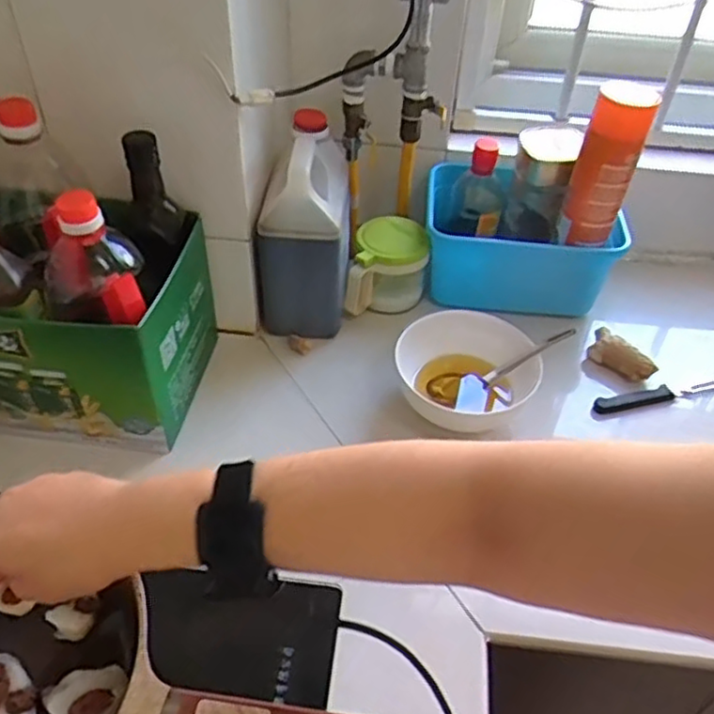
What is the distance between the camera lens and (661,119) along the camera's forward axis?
3.000ft

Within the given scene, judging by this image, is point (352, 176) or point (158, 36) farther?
point (352, 176)

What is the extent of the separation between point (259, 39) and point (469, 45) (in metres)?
0.264

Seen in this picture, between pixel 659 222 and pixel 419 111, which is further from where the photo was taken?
pixel 659 222

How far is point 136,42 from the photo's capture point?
1.990 ft

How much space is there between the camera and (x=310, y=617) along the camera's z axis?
553 mm

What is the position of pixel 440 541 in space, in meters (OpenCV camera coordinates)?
(0.043, 0.095, 0.352)

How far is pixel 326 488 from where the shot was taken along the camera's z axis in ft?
1.194

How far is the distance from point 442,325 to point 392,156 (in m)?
0.234

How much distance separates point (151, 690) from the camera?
414mm

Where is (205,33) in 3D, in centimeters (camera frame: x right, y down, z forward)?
(-13.2, -28.1, 59.3)

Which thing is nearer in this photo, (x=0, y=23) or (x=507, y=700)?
(x=0, y=23)

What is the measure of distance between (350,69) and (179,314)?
33.6cm

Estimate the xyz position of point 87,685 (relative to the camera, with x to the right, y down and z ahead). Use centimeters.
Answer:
(-18.3, 22.3, 46.4)

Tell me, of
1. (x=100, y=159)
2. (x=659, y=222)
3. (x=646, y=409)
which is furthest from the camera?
(x=659, y=222)

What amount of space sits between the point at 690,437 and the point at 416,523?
23.09 inches

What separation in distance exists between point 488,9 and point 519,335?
0.417m

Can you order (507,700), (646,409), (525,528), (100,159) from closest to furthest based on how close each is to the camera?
(525,528) < (100,159) < (646,409) < (507,700)

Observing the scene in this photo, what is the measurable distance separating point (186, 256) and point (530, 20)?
59.5 centimetres

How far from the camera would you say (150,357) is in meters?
0.618

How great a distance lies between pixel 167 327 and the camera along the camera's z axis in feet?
2.107

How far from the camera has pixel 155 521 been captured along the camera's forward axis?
370mm

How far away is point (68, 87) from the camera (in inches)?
25.43
